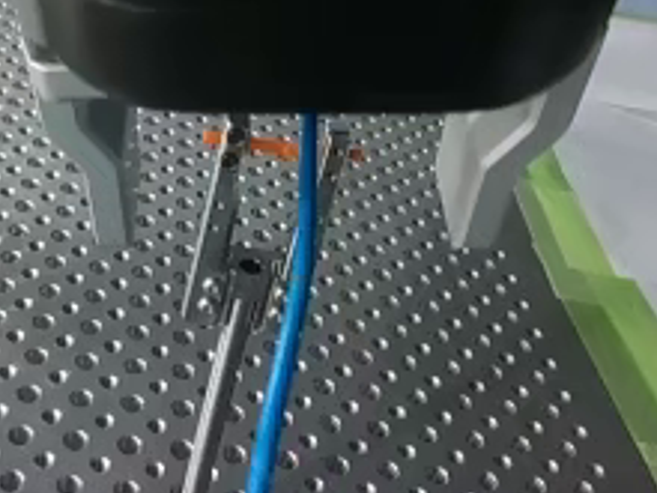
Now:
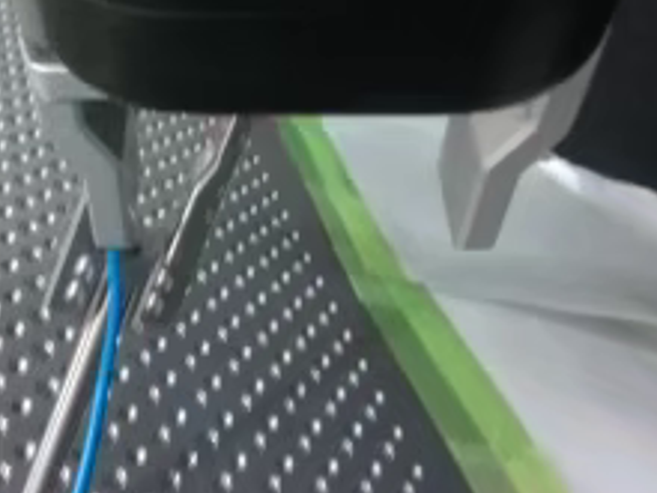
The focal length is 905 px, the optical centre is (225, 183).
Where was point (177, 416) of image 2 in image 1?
[349, 405]
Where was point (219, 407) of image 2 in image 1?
[392, 399]
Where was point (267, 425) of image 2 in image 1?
[441, 418]
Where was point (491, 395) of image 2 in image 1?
out of view
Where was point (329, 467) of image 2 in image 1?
[503, 461]
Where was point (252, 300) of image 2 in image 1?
[437, 296]
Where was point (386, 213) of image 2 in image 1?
[598, 205]
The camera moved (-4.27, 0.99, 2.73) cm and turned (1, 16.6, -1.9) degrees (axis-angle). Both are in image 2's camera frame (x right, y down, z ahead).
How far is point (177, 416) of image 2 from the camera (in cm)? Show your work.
Match in image 1: (349, 405)
Lens distortion: small
With the camera's turn undone = (349, 405) rotated by (-1, -16.6, 1.9) degrees = (77, 422)
Shift in x = 77 − 177 = -100 px
Pixels from centre = 77 − 225 = -148 px
Depth = (focal length × move right − pixels from centre × move ahead) / shift = (905 × (-4.27) − (-148) × 2.73) / (-100) = (-3864.35 − (-404.04)) / (-100) = -3460.31 / (-100) = 34.6 cm
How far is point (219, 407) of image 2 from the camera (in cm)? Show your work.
Match in image 1: (392, 399)
Lens distortion: small
With the camera's turn undone = (392, 399) rotated by (-1, -16.6, 1.9) degrees = (120, 415)
Shift in x = 120 − 219 = -99 px
Pixels from centre = 120 − 225 = -105 px
Depth = (focal length × move right − pixels from centre × move ahead) / shift = (905 × (-4.27) − (-105) × 2.73) / (-99) = (-3864.35 − (-286.65)) / (-99) = -3577.7 / (-99) = 36.1 cm
